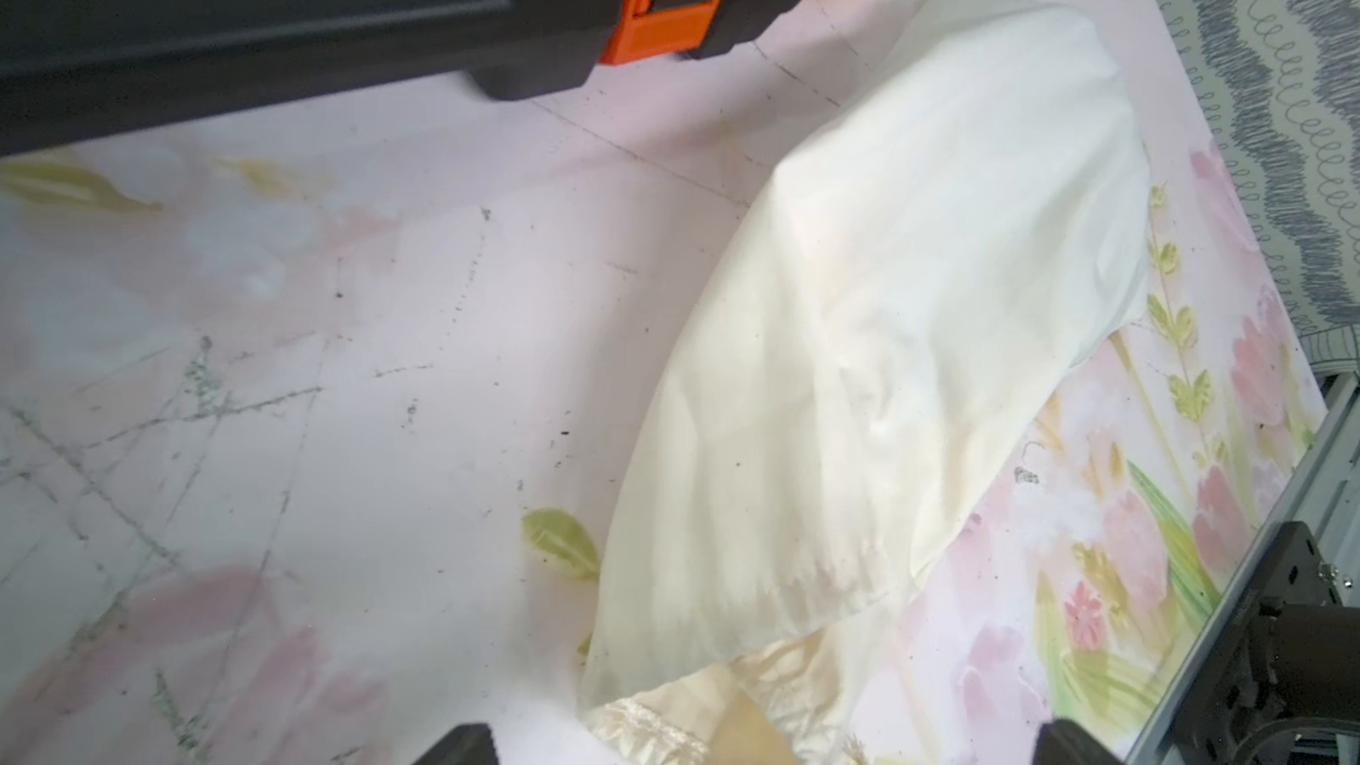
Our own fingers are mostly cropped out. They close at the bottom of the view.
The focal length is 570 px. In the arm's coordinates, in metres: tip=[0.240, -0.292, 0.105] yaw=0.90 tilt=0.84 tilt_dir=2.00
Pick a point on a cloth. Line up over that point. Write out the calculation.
Cloth: pixel (936, 264)
Spot straight below the gripper: (628, 681)
Gap right in the image ≈ 0.083 m
Gap up in the image ≈ 0.124 m
Image right, in the arm's axes = (cos(yaw), sin(yaw)) = (cos(0.90), sin(0.90)) = (0.622, 0.783)
Image up, in the arm's axes = (-sin(yaw), cos(yaw)) = (-0.783, 0.622)
Move = gap right × image right + gap up × image up = 0.083 × (0.622, 0.783) + 0.124 × (-0.783, 0.622) = (-0.045, 0.142) m
Goal = tip + move = (0.240, -0.292) + (-0.045, 0.142) = (0.195, -0.150) m
Distance to move = √((-0.045)² + 0.142²) = 0.149 m
Lined up before the move (within 0.02 m)? 0.149 ≥ 0.02, so no
